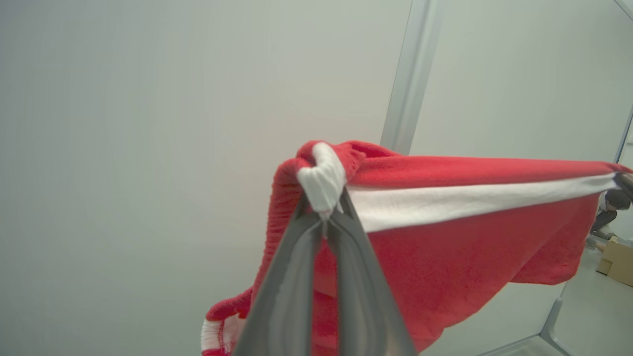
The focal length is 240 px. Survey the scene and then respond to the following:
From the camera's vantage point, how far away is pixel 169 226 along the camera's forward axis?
0.339 m

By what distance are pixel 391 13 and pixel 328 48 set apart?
11.2 cm

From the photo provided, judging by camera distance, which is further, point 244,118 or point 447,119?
point 447,119

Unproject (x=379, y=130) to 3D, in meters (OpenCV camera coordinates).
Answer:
(0.099, -0.064, 0.401)

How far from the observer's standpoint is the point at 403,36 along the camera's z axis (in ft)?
1.210

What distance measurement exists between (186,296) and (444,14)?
2.010ft

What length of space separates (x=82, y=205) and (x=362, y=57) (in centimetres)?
43.9

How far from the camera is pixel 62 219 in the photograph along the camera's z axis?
293 millimetres

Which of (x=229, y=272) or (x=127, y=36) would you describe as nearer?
(x=127, y=36)

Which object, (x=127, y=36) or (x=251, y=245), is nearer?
(x=127, y=36)

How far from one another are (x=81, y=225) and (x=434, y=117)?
56.6 centimetres

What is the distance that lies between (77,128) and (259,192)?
237 mm

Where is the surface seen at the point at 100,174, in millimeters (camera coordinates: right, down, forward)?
(-284, 9, 295)

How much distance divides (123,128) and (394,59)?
393 mm

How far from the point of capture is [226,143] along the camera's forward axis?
33.1 cm

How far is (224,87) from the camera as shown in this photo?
0.312 m

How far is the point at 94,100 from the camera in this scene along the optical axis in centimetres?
27.2

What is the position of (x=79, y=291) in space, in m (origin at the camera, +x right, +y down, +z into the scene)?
(-0.348, 0.180, 0.319)

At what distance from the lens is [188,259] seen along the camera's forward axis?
359 mm

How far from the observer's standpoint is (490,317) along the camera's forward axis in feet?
2.099

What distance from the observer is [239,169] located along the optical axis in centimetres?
34.6
